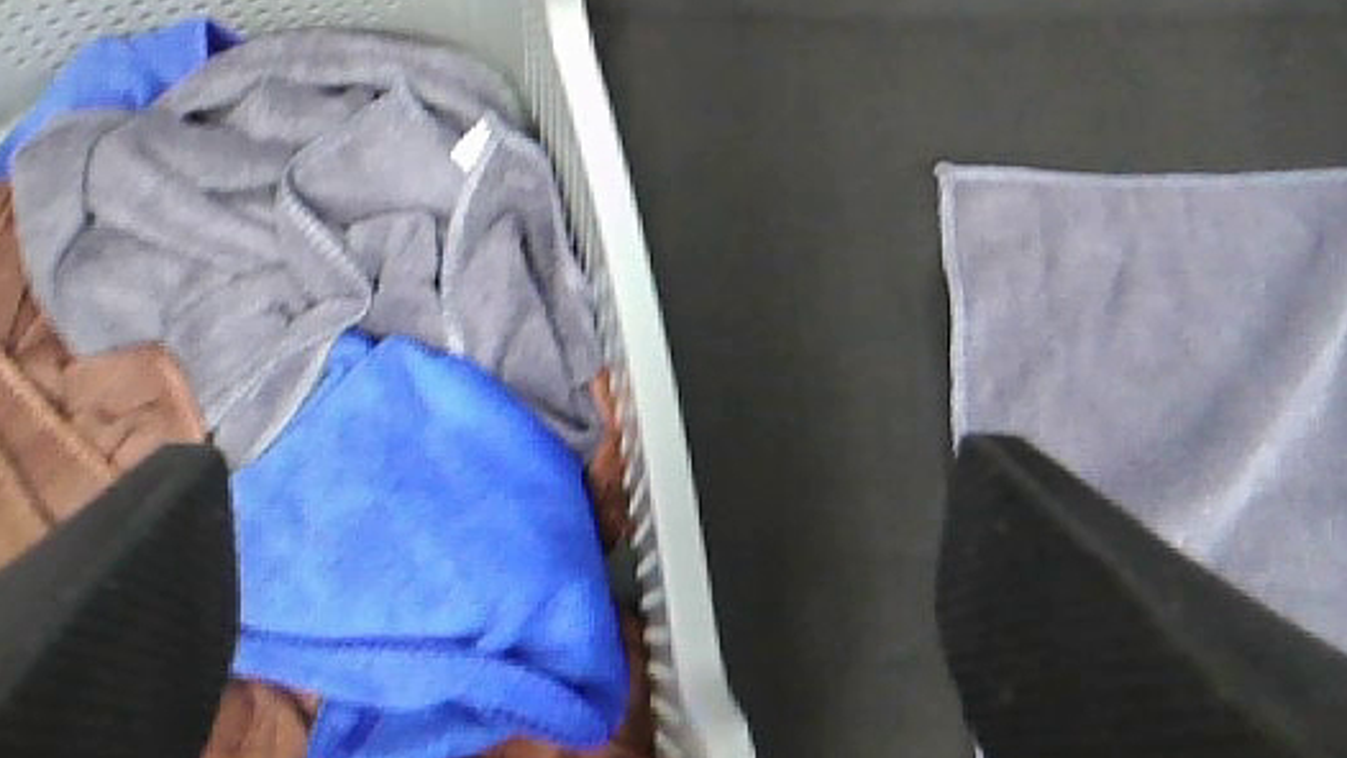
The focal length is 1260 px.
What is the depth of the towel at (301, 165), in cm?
48.4
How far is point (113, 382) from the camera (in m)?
0.431
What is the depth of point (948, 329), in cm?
50.4
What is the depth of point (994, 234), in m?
0.517
